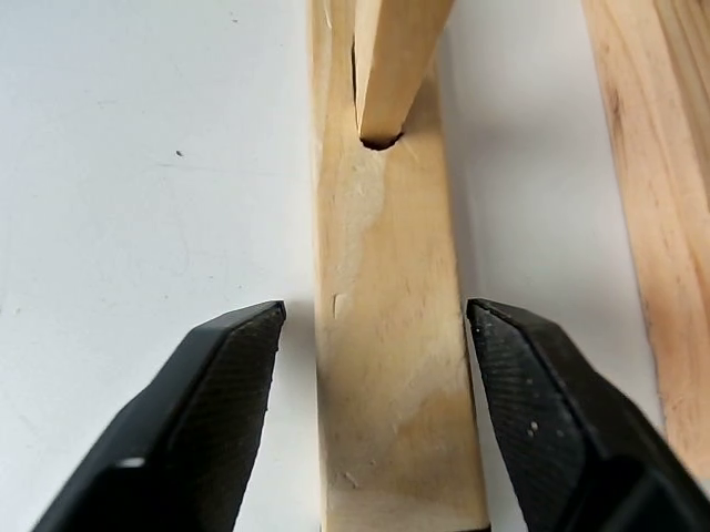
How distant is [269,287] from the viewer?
0.108m

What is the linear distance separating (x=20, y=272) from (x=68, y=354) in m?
0.028

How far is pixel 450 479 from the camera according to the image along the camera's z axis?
8.0 centimetres

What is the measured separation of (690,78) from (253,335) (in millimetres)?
163

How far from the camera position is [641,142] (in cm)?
12.2

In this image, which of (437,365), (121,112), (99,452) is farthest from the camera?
(121,112)

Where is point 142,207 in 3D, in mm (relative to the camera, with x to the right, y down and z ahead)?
(-70, -25, 106)

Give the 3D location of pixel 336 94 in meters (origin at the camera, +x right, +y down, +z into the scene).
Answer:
(-0.009, -0.056, 0.098)

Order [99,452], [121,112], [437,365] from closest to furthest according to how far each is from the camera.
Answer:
[99,452] < [437,365] < [121,112]

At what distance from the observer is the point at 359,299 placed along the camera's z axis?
87 mm

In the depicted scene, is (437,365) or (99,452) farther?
(437,365)

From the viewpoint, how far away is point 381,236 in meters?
0.090

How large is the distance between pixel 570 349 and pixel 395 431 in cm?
4.3

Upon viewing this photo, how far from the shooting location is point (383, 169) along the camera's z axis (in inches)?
3.65

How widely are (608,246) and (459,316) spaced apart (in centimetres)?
7.9

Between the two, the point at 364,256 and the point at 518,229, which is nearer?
the point at 364,256

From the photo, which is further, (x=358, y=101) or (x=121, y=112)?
(x=121, y=112)

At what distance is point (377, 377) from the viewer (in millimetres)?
84

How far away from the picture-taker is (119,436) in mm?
53

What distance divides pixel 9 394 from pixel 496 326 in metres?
0.133

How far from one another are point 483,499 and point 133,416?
0.078m

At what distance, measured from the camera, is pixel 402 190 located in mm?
92

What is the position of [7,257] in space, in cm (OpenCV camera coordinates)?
(-10.6, -0.9, 9.8)
